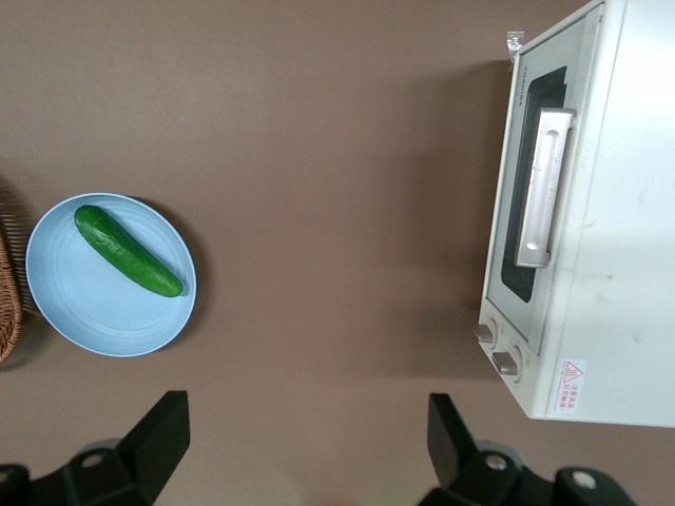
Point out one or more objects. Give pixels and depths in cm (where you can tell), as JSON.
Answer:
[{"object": "plate", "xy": [74, 306], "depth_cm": 56.1}, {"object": "door", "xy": [514, 211]}]

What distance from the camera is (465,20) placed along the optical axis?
1.600ft

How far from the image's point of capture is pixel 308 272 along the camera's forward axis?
1.837ft

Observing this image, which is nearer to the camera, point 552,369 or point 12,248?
point 552,369

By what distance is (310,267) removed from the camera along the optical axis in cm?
55.8

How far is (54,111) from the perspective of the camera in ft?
1.686

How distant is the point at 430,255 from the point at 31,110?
551 millimetres

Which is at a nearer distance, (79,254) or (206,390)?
(79,254)

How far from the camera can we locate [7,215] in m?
0.543

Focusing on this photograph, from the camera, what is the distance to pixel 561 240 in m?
0.339

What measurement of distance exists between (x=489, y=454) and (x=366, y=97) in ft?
1.568

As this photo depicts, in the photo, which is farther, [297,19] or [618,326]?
[297,19]

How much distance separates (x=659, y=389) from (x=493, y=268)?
20.7 cm

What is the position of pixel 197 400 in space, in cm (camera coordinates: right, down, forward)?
(-21.7, 22.0, 60.7)

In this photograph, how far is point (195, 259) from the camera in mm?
557

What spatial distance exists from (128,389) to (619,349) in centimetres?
62.9

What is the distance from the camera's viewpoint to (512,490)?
0.085 metres

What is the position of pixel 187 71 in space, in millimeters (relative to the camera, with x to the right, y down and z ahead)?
(-193, -228, 503)
